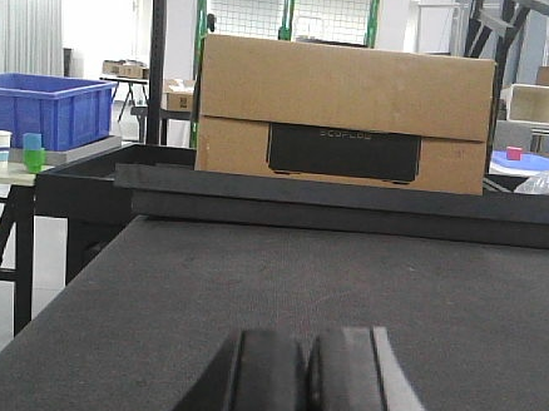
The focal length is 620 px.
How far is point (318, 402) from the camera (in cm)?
8.9
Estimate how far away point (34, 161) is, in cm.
135.7
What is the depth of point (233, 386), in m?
0.092
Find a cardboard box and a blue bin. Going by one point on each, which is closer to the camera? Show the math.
Cardboard box: at (300, 110), depth ≈ 94.8 cm
Blue bin: at (68, 110), depth ≈ 150.3 cm
Comparison: 94.8 < 150.3
Closer to the camera: cardboard box
